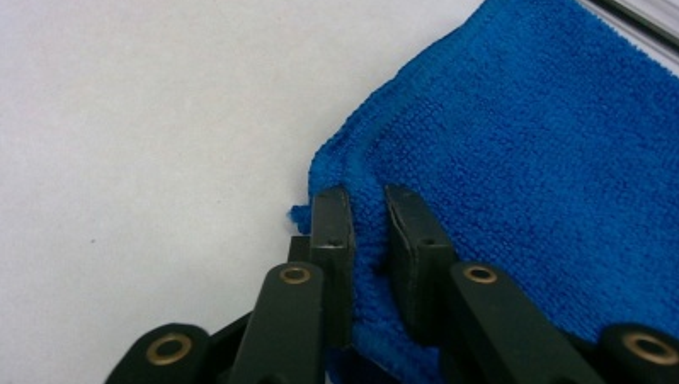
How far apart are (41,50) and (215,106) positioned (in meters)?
0.068

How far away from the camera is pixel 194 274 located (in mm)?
105

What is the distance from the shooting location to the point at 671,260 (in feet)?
0.360

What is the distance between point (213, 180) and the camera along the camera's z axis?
0.386 feet

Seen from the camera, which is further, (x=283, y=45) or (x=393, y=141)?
(x=283, y=45)

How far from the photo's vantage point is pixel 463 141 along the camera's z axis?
118 mm

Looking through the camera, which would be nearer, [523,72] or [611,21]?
[523,72]

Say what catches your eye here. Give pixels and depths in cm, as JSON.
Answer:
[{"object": "blue cloth", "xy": [552, 158], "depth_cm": 12.1}]

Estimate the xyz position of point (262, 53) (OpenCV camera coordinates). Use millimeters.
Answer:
(-30, -54, 143)

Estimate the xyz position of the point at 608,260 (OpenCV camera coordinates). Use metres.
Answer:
(0.077, 0.020, 0.107)

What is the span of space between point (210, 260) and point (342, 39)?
0.101 m

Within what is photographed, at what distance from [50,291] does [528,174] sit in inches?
5.60

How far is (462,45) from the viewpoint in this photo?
5.47 inches

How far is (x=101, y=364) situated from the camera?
92mm

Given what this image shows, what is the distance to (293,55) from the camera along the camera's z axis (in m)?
0.144

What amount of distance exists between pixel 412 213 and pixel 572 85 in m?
0.099

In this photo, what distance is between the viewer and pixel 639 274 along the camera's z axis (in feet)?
0.348

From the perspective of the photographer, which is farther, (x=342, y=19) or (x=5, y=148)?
(x=342, y=19)
